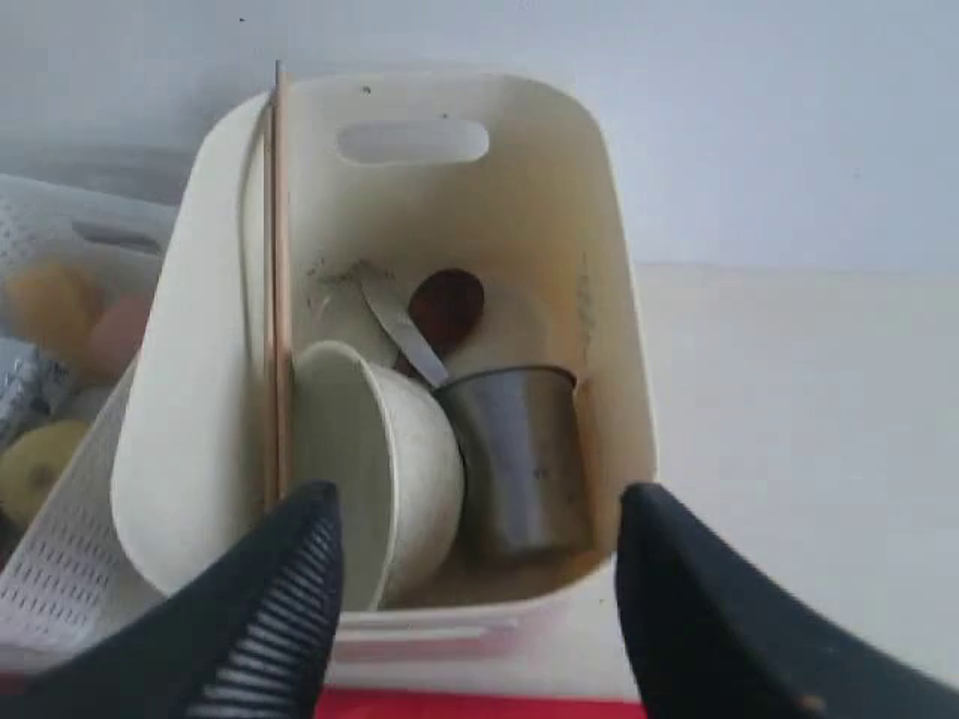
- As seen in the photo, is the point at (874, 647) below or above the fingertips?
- The point at (874, 647) appears below the fingertips in the photo.
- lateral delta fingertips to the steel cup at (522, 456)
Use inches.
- Roughly 0.8 in to the right.
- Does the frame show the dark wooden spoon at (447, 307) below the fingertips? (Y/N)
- N.
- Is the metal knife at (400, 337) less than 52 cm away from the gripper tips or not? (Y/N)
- Y
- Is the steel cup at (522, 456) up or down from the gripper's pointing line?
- For pointing at the steel cup at (522, 456), the required vertical shift in the tool frame is down.
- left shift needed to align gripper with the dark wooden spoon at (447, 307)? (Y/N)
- Y
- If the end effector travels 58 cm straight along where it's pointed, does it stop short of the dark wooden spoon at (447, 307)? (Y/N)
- N
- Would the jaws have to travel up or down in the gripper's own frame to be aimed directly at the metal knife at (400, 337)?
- In the end effector's frame, the vertical direction toward the metal knife at (400, 337) is down.
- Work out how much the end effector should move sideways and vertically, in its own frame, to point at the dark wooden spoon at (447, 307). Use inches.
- It's 0.6 in to the left and 2.3 in down in the gripper's frame.
